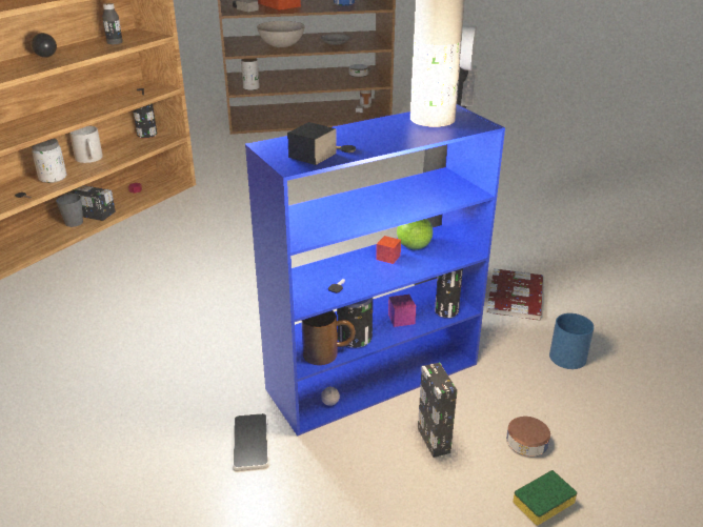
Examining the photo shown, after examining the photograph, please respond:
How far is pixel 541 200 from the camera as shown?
2.38 metres

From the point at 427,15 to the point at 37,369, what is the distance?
117.1 cm

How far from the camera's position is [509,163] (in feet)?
8.69

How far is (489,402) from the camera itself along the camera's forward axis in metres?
1.55

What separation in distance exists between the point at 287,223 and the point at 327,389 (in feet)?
1.53

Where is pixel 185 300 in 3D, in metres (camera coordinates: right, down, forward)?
(-0.441, 0.098, 1.878)

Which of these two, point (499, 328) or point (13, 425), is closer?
point (13, 425)

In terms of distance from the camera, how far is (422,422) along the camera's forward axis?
1.44m

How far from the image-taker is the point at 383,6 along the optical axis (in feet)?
9.17

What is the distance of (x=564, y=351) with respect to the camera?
162.2cm

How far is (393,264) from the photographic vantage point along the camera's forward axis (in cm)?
147.2

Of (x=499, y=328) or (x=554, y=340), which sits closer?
(x=554, y=340)

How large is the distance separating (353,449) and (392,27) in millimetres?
1900

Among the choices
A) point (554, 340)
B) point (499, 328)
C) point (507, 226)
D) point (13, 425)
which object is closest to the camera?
point (13, 425)

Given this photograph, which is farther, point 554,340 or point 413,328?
point 554,340

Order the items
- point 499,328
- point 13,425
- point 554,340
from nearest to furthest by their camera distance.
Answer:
1. point 13,425
2. point 554,340
3. point 499,328

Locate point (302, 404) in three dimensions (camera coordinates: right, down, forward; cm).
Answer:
(-10.6, 30.6, 153.1)

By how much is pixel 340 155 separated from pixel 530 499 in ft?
2.34

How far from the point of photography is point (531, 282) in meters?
1.93

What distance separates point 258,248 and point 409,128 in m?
0.37

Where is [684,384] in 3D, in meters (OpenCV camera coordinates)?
(0.755, 0.274, 1.596)

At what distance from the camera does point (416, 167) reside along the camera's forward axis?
102.88 inches

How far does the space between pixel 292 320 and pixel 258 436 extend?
0.30m
